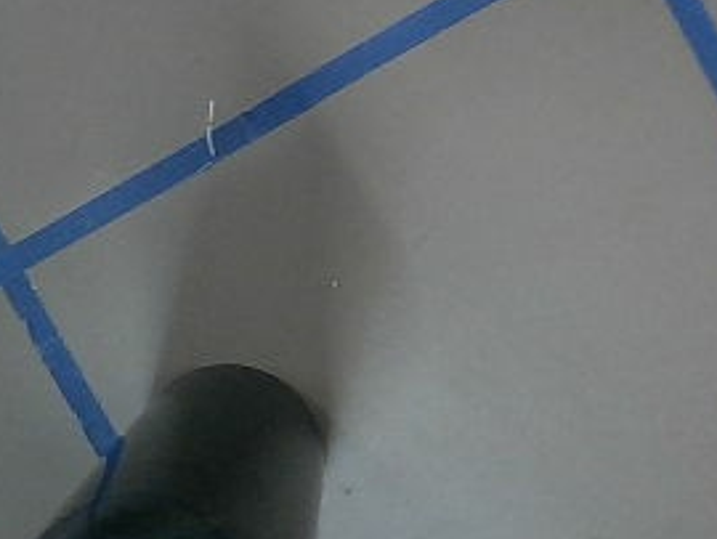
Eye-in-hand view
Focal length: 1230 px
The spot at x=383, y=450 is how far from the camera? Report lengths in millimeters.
426

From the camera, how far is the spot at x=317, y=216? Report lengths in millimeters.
413

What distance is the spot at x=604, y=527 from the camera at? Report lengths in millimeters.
427

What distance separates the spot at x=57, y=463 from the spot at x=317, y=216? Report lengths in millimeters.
128

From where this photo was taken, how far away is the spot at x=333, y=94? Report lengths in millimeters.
407

